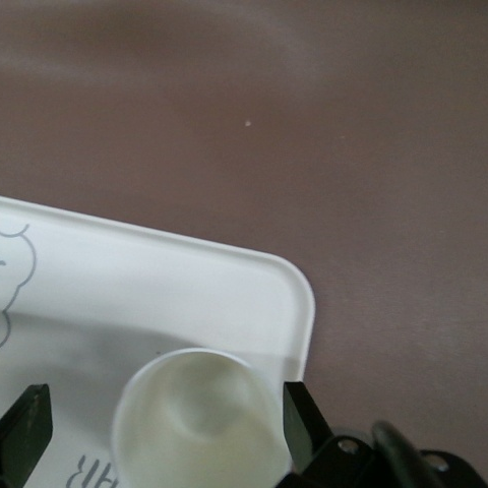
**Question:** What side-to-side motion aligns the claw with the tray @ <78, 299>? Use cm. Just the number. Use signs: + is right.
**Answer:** -6.3

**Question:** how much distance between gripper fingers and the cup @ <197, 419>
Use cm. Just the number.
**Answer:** 9.3

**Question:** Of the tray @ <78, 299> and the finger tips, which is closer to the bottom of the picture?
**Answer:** the finger tips

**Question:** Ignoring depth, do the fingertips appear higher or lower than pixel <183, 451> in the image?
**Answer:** higher

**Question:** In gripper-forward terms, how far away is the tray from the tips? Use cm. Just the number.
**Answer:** 9.8

